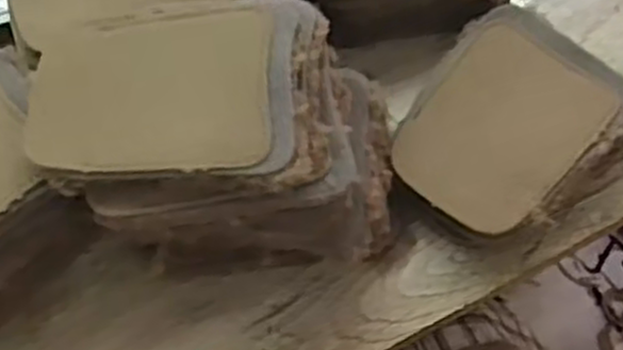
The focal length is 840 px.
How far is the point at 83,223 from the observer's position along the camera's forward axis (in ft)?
1.372

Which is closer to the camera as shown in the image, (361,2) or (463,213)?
(463,213)

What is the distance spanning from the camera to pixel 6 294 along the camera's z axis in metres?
0.463

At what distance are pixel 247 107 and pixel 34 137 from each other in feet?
0.332

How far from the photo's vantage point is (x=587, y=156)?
17.16 inches

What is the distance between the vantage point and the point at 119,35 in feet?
1.361

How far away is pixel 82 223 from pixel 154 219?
0.051m

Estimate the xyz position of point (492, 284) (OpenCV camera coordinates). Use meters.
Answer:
(0.096, 0.057, 0.442)

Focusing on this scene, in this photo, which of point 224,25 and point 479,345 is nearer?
point 224,25

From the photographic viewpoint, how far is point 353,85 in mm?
440

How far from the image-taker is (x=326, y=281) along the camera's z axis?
45.4cm

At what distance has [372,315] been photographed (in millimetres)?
444

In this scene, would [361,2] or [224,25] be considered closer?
[224,25]

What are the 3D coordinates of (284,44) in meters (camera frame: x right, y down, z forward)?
(-0.012, -0.062, 0.392)

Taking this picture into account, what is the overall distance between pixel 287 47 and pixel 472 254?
156mm

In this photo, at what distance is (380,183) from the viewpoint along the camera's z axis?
427 millimetres

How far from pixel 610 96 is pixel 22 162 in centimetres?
30.1

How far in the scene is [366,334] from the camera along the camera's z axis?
43.8 cm

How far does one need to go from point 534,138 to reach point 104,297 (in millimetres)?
243

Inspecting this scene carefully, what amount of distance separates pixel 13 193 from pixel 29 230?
0.020 metres

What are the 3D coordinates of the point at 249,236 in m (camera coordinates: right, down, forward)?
(-0.030, 0.030, 0.413)
